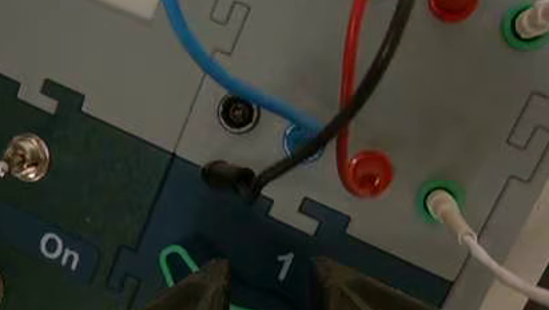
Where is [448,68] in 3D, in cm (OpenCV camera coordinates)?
(5.2, -2.6, 17.8)

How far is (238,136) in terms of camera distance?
0.189 meters

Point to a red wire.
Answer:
(351, 34)

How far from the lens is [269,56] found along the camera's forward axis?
0.186m

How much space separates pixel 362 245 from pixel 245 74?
0.068 metres

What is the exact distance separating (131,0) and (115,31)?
12mm

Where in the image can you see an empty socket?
(239, 111)

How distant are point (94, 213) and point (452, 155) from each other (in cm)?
12.3

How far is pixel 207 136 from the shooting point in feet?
0.627

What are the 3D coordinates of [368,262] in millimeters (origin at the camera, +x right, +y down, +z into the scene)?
(30, 35, 186)

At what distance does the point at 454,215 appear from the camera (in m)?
0.156

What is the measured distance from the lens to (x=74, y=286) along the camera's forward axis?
7.99 inches

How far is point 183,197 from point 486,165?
0.321ft

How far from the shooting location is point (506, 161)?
177 millimetres

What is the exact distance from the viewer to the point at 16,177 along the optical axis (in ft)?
0.658

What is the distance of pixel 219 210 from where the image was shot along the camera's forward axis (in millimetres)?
192
